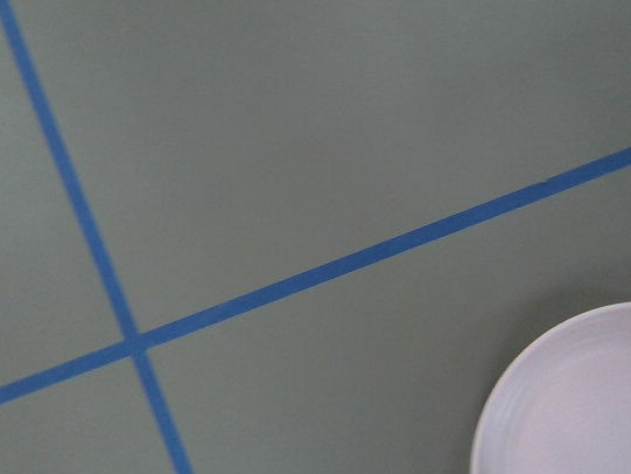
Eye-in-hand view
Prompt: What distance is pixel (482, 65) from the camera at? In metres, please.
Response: 0.327 m

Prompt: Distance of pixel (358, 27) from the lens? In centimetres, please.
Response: 33.4 cm

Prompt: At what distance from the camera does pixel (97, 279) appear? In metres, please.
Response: 0.339 m

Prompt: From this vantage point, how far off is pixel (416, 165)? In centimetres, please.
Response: 32.7 cm

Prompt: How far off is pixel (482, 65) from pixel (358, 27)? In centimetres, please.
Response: 7.9 cm

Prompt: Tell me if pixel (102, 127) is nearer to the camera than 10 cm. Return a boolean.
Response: false

